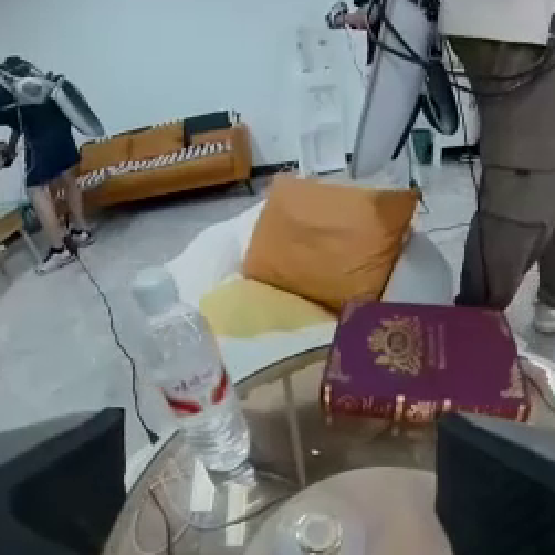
Operator: How far into the scene is the bottle located at [189, 370], counting from the camera? Reply in plain English.
Robot: About 249 mm from the camera.
Operator: How wide is the bottle located at [189, 370], so I know how far to open the claw? Reply in plain English.
Robot: Best guess: 57 mm.
